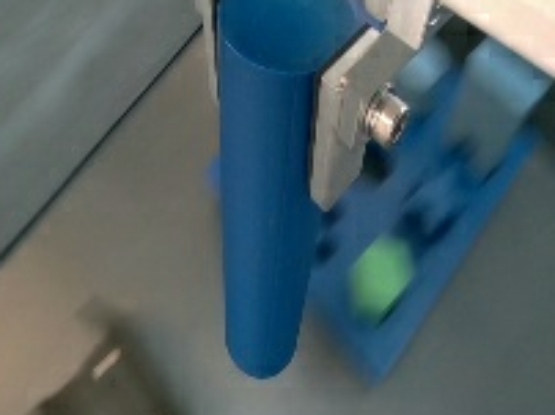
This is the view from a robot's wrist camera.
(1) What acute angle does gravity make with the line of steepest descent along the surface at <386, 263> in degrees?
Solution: approximately 90 degrees
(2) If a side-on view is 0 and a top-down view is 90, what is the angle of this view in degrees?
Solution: approximately 69 degrees
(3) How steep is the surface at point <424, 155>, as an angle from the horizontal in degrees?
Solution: approximately 0 degrees
